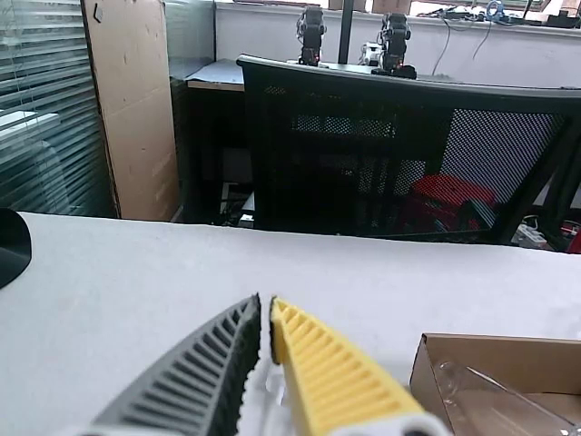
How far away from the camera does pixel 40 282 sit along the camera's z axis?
1.508ft

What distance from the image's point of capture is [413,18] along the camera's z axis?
1.986 meters

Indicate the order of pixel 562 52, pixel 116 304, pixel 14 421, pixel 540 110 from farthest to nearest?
1. pixel 562 52
2. pixel 540 110
3. pixel 116 304
4. pixel 14 421

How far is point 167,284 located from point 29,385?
0.524 feet

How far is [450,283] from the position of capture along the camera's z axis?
0.489 metres

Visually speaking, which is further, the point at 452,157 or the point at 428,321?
the point at 452,157

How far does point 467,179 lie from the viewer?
0.737 metres

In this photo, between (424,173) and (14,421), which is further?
(424,173)

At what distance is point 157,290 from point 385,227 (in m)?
0.489

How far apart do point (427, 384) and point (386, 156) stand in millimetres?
497

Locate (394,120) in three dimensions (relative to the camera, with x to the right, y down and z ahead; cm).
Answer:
(17.2, -16.6, 69.2)

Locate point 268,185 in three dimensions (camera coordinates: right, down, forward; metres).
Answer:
(-0.048, -0.064, 0.789)

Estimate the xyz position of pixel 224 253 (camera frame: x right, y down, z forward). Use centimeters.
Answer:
(-8.7, 4.5, 52.2)

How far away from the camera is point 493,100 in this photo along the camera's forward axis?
622mm

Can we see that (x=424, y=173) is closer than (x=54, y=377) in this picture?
No

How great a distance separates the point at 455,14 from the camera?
6.428 ft

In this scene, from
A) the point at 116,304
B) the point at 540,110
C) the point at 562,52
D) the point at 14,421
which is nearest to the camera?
the point at 14,421

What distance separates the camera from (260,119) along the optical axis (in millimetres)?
714

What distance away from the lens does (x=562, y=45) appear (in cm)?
194.1

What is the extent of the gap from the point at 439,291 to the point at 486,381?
0.466 ft

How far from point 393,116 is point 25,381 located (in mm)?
609

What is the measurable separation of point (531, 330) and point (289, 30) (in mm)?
2116

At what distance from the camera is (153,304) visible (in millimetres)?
433
